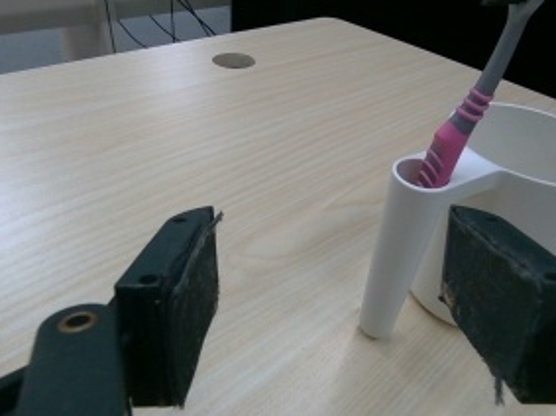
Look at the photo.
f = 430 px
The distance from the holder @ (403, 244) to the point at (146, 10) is 167.5 centimetres.
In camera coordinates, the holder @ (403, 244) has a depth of 16.3 centimetres.
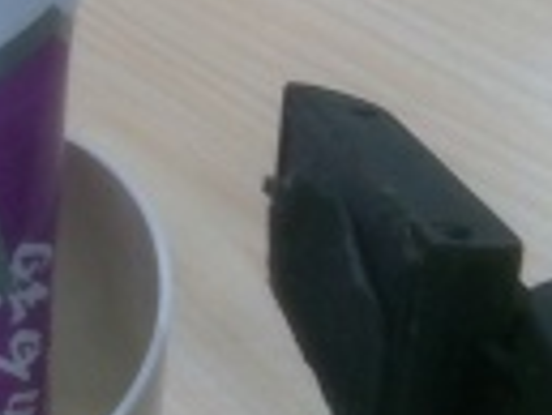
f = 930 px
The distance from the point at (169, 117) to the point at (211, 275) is 6.2 centimetres.
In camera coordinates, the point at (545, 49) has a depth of 33.6 centimetres.
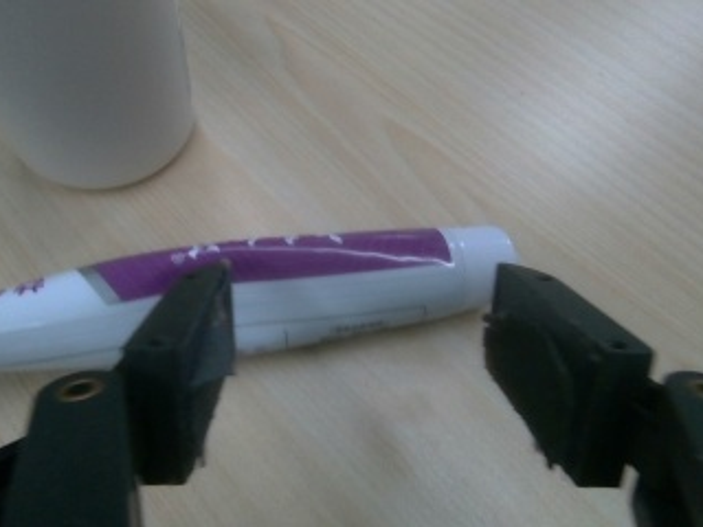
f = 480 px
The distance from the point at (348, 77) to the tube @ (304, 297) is 12.6 centimetres.
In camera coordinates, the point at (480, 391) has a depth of 16.3 centimetres.
